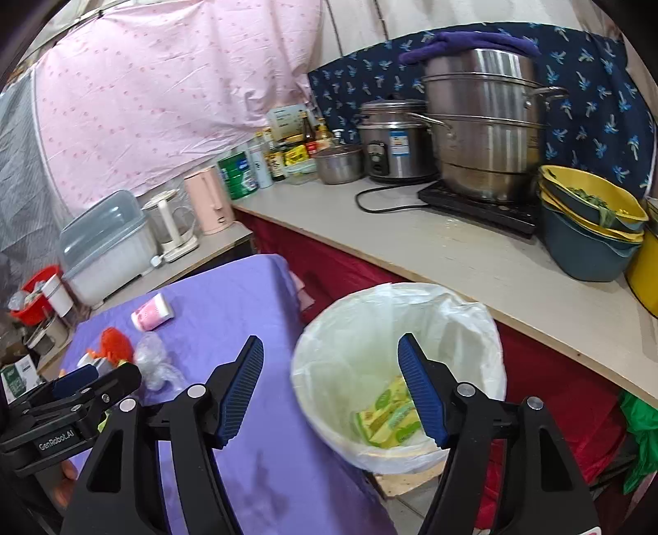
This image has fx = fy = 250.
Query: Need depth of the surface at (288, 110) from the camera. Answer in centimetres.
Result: In this image, the depth of the surface at (288, 110) is roughly 105.9 centimetres.
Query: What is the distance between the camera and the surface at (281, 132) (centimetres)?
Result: The distance from the camera to the surface at (281, 132) is 106.8 centimetres.
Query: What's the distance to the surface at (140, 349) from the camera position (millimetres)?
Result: The estimated depth of the surface at (140, 349) from the camera is 299 millimetres.
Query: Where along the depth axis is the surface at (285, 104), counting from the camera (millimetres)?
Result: The surface at (285, 104) appears at a camera distance of 1050 millimetres.
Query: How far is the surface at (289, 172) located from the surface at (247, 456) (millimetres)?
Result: From the surface at (289, 172) to the surface at (247, 456) it is 903 millimetres.
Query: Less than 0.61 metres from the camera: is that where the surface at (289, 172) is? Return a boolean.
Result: False
